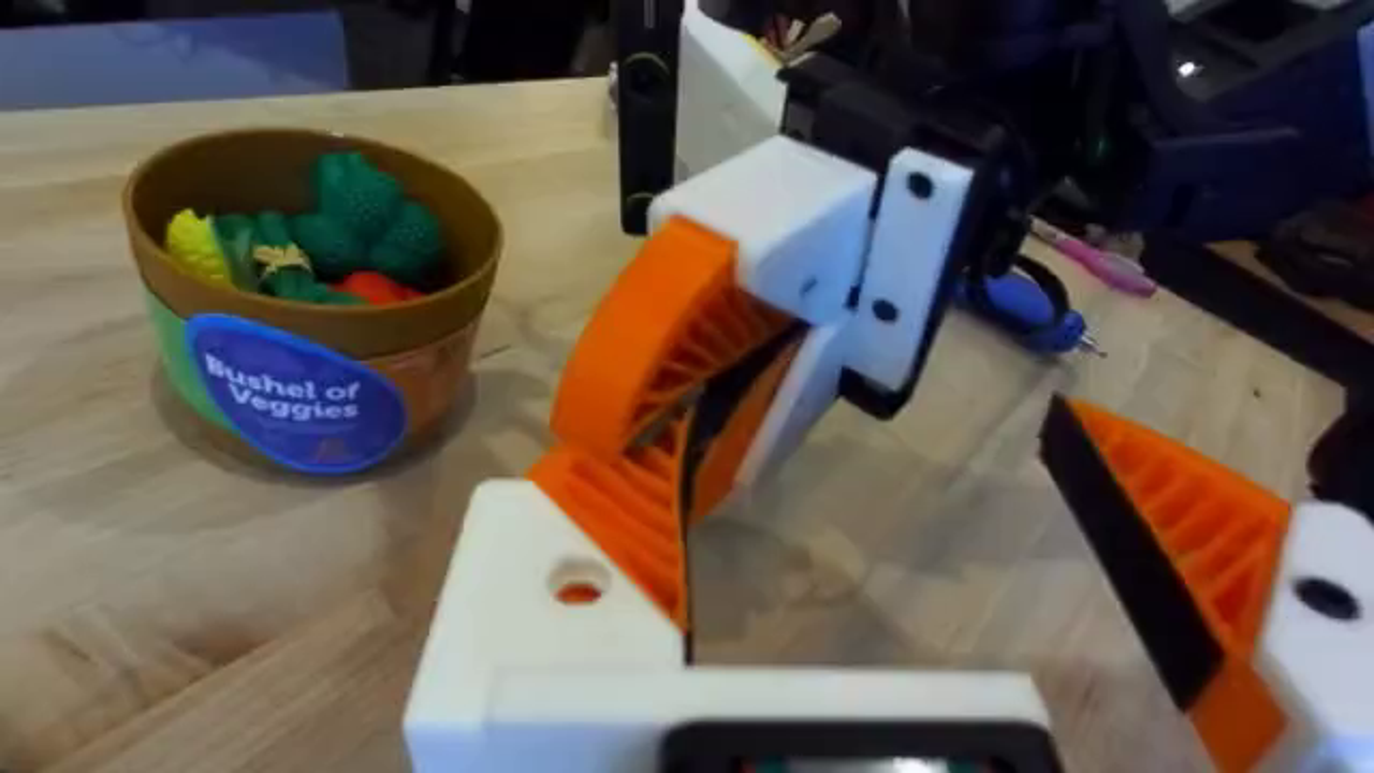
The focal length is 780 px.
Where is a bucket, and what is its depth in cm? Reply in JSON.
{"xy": [316, 385], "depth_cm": 28.8}
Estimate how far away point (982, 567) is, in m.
0.419
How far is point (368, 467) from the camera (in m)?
0.346
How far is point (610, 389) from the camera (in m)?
0.132
